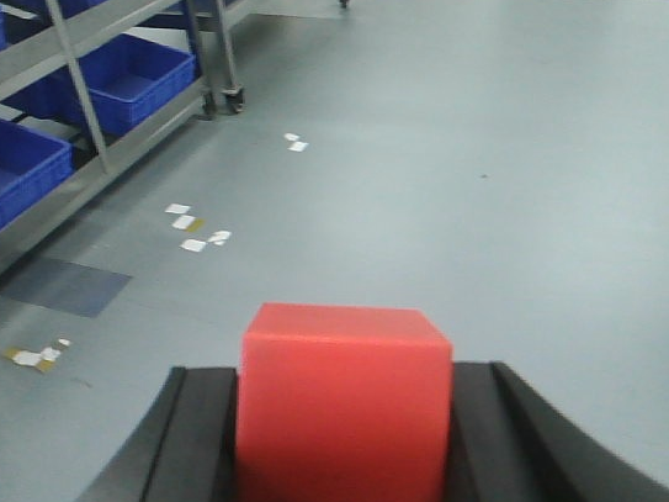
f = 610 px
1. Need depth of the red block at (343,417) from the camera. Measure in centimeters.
approx. 9.8 centimeters
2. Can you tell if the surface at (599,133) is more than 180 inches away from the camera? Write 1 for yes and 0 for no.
0
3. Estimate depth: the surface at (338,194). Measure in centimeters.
approx. 198.5 centimeters
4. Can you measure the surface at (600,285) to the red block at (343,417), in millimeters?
approx. 1587 millimeters
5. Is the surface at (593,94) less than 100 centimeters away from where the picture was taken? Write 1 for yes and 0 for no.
0
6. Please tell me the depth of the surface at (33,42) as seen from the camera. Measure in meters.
approx. 1.653 meters
